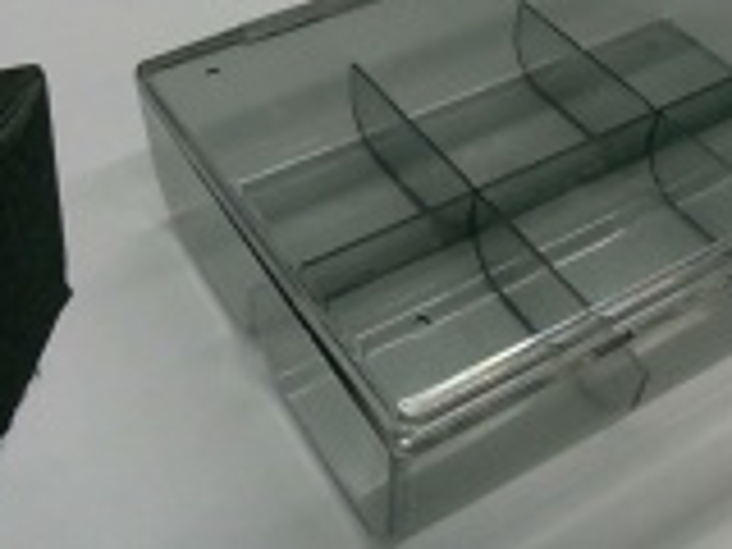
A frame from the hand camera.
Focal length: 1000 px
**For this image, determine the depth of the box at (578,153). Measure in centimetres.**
Roughly 25.8 cm from the viewpoint.

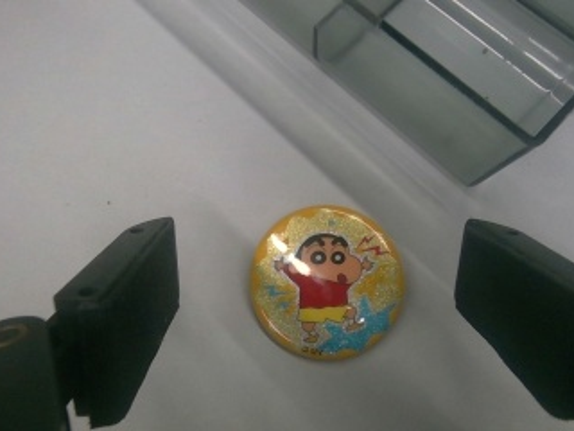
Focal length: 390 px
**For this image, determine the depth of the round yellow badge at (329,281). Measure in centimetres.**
Roughly 11.0 cm from the viewpoint.

